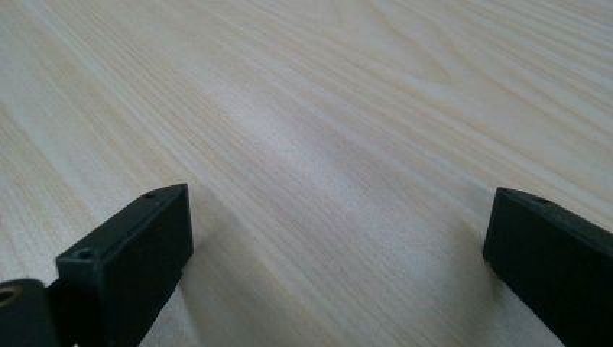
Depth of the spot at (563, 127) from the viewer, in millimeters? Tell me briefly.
Along the camera's viewing axis, the spot at (563, 127) is 122 millimeters out.
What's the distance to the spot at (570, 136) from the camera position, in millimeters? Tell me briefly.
The spot at (570, 136) sits 120 millimeters from the camera.
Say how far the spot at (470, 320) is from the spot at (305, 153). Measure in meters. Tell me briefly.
Taking depth into account, the spot at (470, 320) and the spot at (305, 153) are 0.074 meters apart.
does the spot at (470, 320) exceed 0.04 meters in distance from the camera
yes
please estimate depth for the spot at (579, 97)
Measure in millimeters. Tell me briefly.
The camera sees the spot at (579, 97) at a depth of 128 millimeters.
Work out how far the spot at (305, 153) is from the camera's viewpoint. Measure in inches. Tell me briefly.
The z-distance from the camera to the spot at (305, 153) is 4.6 inches.
